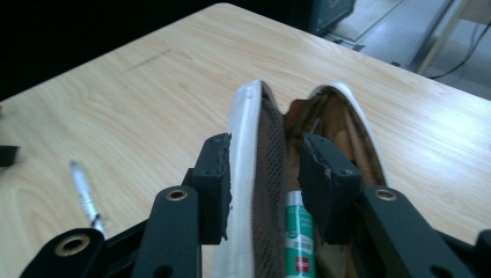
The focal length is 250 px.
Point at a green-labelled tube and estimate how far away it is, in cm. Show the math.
Location: (299, 234)
Endpoints: (286, 234), (313, 234)
Size in pixels = 313 - 286 = 27 px
Real size ~ 2.1 cm
Distance = focal length * real size / size in pixels = 250 * 2.1 / 27 = 19.4 cm
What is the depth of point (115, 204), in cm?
24.9
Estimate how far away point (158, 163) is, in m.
0.279
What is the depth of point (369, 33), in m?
1.707
